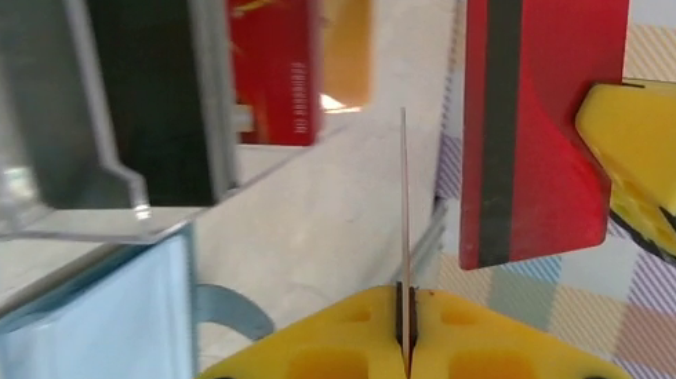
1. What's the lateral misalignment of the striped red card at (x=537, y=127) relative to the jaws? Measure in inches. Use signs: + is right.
+1.5
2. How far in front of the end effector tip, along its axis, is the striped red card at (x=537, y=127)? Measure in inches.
2.9
